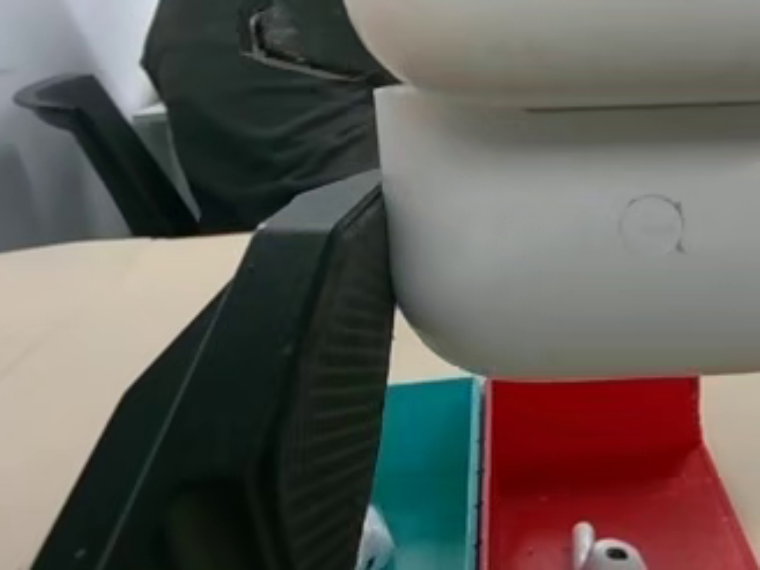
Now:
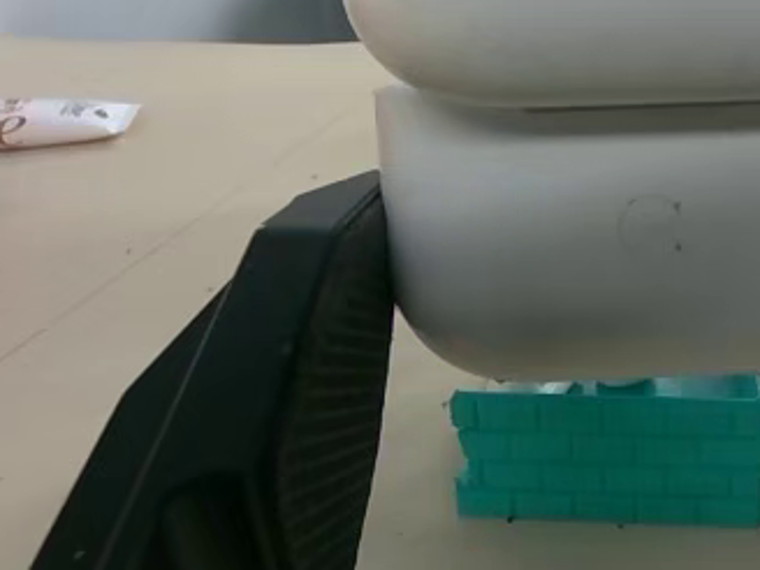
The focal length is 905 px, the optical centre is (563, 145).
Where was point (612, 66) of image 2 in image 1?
moved
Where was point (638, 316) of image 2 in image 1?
moved
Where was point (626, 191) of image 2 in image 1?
moved
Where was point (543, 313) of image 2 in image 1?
moved
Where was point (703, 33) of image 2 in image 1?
moved
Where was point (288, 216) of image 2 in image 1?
on the gripper
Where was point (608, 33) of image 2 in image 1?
moved
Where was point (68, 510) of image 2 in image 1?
on the gripper
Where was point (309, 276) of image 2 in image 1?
on the gripper
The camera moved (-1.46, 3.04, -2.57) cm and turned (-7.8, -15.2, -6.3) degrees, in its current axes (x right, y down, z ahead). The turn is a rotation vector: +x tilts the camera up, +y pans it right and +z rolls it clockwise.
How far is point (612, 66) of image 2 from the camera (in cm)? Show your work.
Same point in image 1: it moved, so can't triangulate
Depth ≈ 7.7 cm
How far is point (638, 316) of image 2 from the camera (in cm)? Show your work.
Same point in image 1: it moved, so can't triangulate
Depth ≈ 8.5 cm
